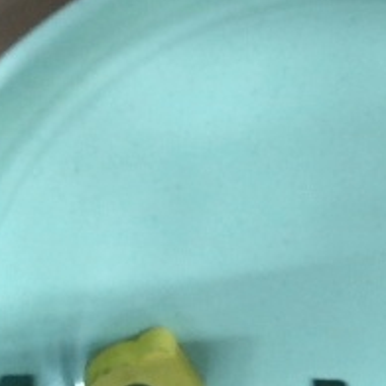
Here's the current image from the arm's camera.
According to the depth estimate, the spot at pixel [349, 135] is 15.5 cm from the camera.
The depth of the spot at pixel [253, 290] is 17.1 cm.
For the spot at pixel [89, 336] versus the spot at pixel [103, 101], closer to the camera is the spot at pixel [103, 101].
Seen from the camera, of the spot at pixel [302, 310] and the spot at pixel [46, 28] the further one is the spot at pixel [302, 310].
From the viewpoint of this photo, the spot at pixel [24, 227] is 15.3 cm away.
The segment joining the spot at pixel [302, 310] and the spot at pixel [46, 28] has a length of 8.9 cm.
